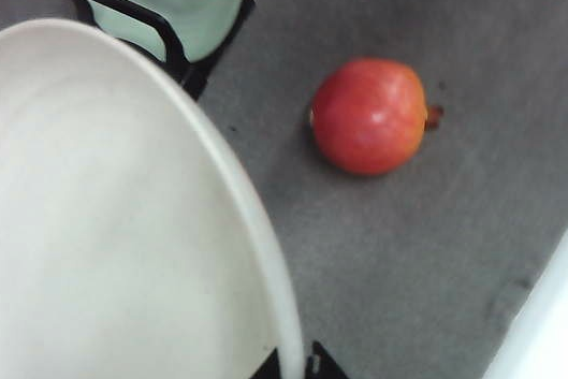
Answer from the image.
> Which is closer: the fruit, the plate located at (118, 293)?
the plate
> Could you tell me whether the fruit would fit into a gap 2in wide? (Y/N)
N
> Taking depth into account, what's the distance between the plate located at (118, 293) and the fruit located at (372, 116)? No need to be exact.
8in
